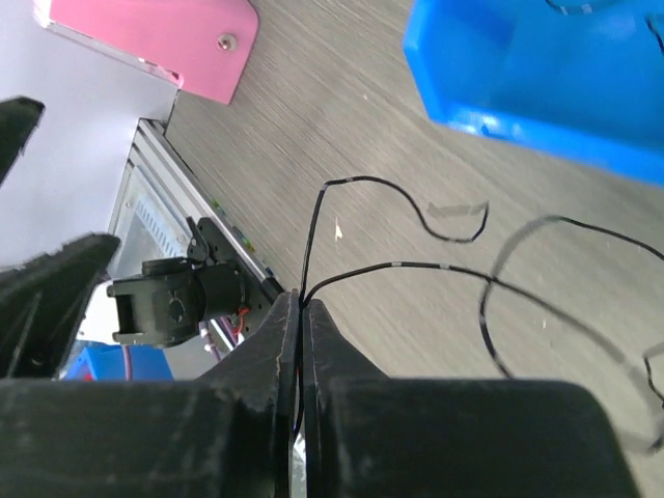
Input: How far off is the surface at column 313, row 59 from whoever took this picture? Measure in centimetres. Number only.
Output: 43.7
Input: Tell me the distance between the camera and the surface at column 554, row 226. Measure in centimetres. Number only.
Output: 31.8
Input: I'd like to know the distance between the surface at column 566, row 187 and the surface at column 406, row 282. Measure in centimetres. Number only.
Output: 14.8
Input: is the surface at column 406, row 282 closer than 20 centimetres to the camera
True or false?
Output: false
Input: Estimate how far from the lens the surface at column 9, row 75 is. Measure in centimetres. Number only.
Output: 50.9
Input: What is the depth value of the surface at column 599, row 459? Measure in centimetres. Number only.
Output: 3.2
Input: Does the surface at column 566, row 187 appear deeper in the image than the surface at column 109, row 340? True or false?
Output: false
